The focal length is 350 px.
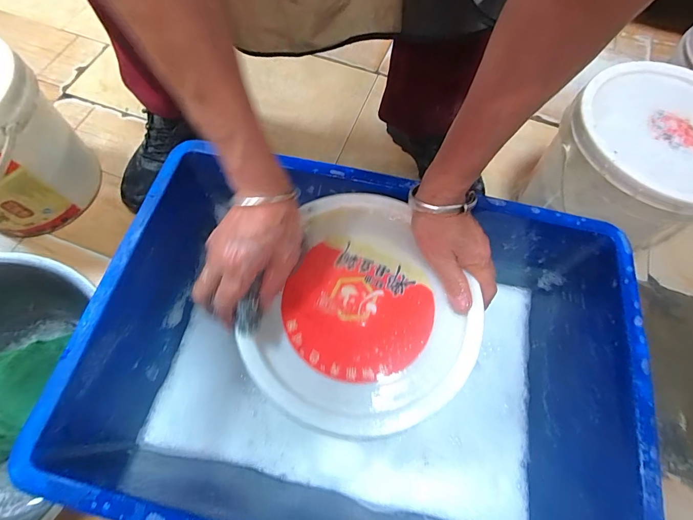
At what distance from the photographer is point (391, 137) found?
732 millimetres

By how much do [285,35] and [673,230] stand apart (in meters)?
0.644

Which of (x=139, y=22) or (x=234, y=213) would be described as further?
(x=234, y=213)

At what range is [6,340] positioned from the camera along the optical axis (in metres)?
0.542

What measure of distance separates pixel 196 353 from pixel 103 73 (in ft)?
2.295

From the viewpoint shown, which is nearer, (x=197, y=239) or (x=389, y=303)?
(x=389, y=303)

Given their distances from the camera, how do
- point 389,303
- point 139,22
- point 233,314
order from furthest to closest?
point 389,303 > point 233,314 > point 139,22

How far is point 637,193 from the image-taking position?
441mm

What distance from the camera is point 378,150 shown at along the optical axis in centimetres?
72.7

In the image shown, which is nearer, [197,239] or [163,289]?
[163,289]

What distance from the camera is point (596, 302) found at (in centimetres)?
40.0

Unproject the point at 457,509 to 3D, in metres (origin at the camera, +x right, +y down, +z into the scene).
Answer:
(0.133, 0.297, 0.423)

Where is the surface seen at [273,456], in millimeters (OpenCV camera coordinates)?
(-93, 250, 450)

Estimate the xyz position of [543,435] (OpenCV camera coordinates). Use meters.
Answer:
(0.241, 0.215, 0.434)

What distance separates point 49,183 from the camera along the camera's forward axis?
556mm

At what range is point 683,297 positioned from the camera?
64.2 cm

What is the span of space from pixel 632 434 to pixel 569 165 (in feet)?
1.154

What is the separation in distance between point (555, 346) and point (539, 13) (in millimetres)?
369

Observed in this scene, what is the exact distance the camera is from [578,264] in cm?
44.2

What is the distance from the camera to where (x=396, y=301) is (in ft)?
1.182

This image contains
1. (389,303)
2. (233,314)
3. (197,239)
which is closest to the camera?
(233,314)

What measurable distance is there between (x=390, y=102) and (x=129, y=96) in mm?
565

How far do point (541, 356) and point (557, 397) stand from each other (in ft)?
0.205
